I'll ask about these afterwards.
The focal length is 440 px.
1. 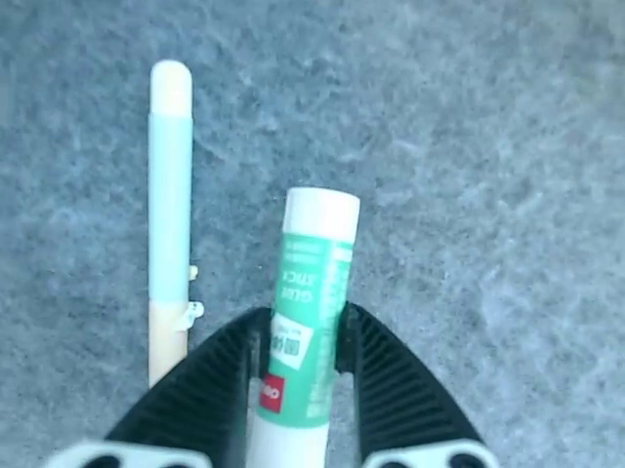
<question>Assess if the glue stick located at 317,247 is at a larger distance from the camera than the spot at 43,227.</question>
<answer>No</answer>
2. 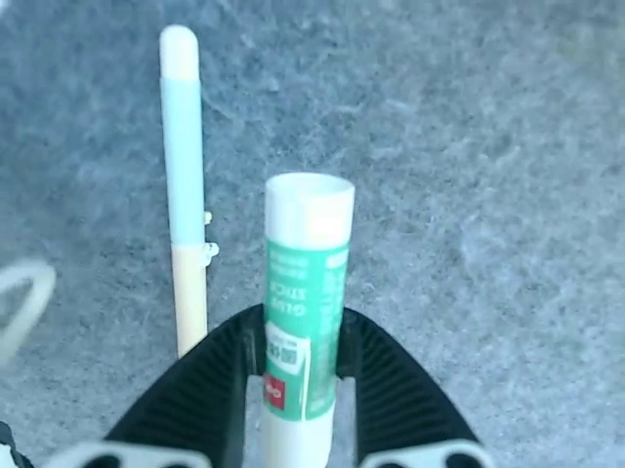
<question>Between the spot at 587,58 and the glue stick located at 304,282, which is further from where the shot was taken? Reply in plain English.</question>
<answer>Probably the spot at 587,58.</answer>
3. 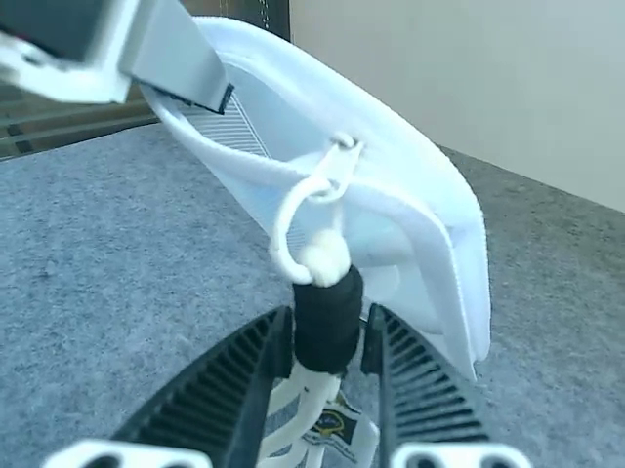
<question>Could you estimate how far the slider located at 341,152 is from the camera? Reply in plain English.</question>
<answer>The depth is 11.4 cm.</answer>
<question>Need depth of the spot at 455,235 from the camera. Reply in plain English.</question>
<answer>Approximately 11.8 cm.</answer>
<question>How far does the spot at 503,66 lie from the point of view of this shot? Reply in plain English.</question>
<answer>It's about 46.0 cm away.</answer>
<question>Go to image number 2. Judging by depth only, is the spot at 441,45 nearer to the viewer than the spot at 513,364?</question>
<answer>Yes</answer>
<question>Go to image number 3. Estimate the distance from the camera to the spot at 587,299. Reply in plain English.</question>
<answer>Roughly 30.8 cm from the viewpoint.</answer>
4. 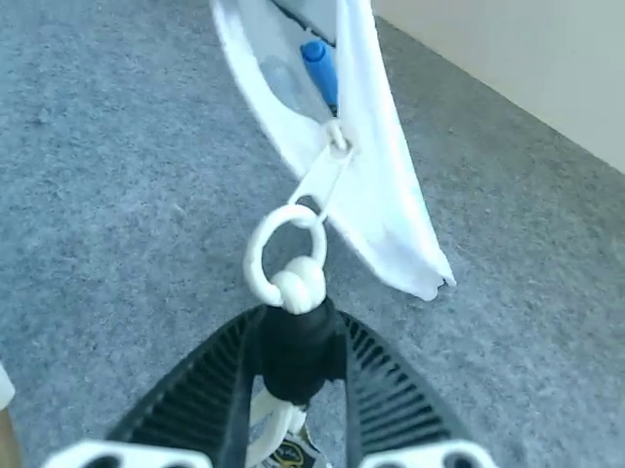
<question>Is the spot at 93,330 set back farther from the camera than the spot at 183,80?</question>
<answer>No</answer>
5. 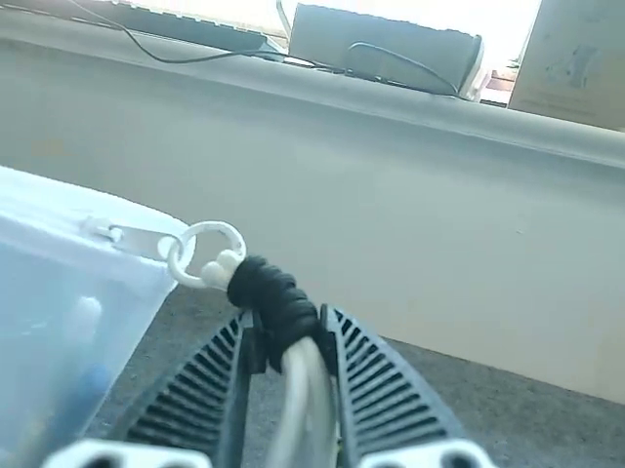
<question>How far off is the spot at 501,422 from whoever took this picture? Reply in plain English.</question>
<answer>The camera is 40.3 cm from the spot at 501,422.</answer>
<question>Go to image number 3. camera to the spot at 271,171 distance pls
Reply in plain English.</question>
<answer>Estimated at 11.3 cm.</answer>
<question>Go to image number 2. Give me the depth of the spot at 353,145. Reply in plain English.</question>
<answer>It's roughly 15.0 cm from the lens.</answer>
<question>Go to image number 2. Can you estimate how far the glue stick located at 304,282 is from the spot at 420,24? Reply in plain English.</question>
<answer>That's roughly 8.6 cm.</answer>
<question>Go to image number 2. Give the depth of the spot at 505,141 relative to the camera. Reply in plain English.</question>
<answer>Somewhere near 14.8 cm.</answer>
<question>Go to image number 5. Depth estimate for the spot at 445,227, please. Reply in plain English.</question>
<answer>I'd estimate 46.3 cm.</answer>
